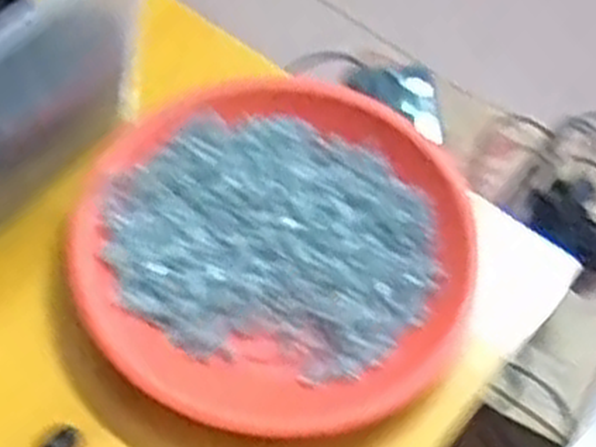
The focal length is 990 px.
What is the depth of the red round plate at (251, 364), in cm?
49.3
